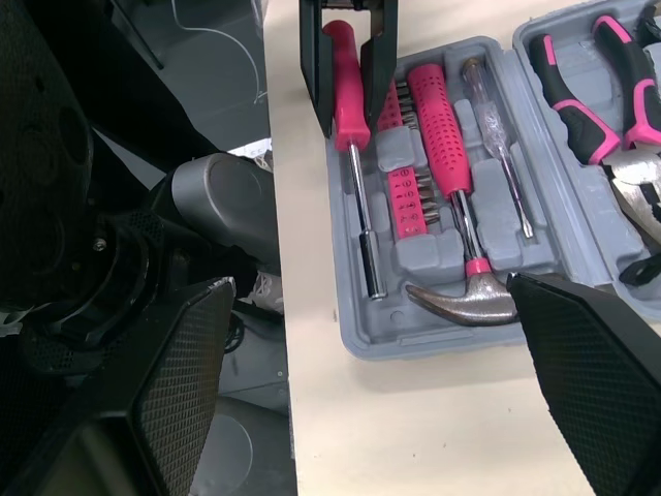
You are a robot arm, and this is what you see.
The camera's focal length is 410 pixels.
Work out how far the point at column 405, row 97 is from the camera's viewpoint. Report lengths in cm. That's 26.9 cm.
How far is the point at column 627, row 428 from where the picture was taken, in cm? The depth is 6.2 cm.
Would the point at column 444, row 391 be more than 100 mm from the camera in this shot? Yes
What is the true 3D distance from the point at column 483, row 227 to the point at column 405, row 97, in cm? Close to 11.0 cm.
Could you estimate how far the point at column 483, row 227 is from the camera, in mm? That's 213 mm.
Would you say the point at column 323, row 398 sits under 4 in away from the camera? No
